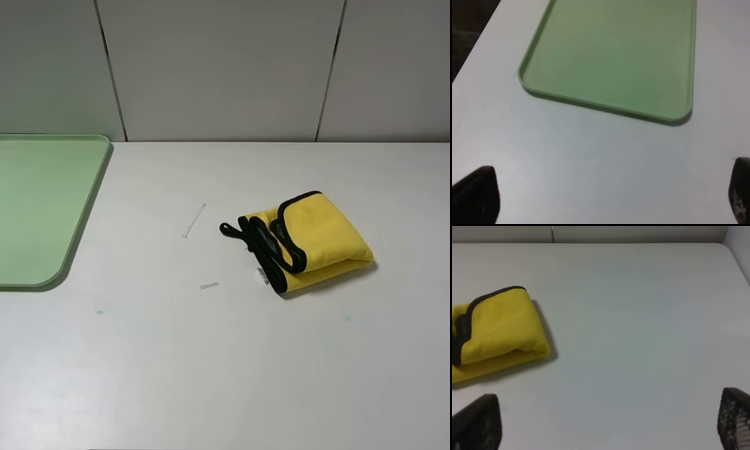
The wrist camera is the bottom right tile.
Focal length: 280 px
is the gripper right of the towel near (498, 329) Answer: Yes.
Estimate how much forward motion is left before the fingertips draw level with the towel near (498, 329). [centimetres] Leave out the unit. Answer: 31.0
